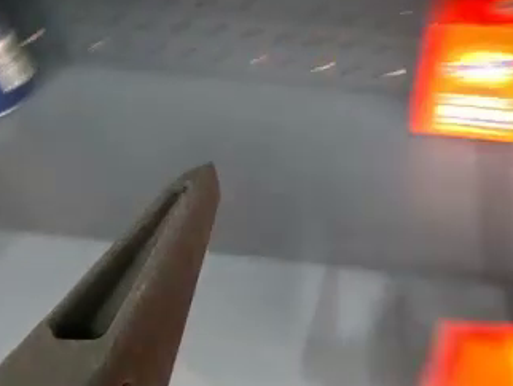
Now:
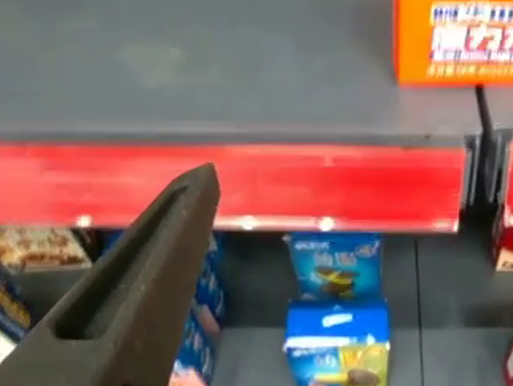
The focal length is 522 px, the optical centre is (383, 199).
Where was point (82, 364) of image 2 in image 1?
on the gripper
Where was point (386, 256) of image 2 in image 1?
hidden
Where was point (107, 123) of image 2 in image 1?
out of view
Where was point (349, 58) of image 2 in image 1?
out of view
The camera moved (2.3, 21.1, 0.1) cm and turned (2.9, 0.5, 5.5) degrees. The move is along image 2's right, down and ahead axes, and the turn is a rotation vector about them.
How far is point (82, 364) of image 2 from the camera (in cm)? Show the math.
Match in image 1: it moves with the camera, so can't triangulate
Depth by eye ≈ 7.1 cm
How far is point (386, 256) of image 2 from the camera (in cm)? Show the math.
Match in image 1: hidden, so can't triangulate
Depth by eye ≈ 69.9 cm
